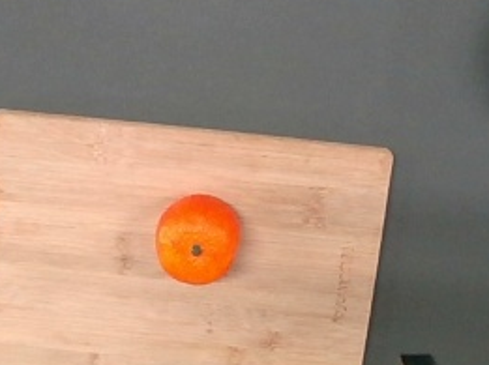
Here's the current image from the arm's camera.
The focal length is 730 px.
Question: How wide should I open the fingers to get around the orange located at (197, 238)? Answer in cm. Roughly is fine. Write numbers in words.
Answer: six centimetres

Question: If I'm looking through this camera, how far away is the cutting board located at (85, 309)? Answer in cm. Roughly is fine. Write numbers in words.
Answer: sixty-three centimetres

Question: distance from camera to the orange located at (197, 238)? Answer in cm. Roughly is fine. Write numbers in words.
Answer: fifty-five centimetres

